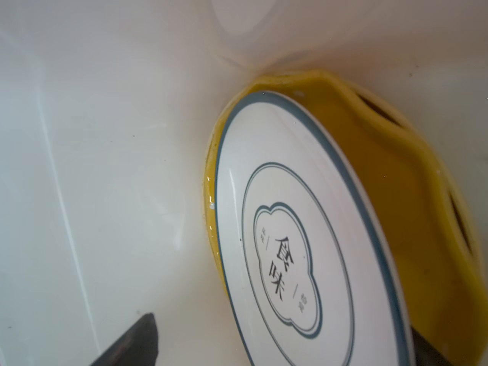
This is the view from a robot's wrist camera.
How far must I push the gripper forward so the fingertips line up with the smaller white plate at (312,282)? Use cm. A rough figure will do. 2
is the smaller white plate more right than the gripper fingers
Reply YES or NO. YES
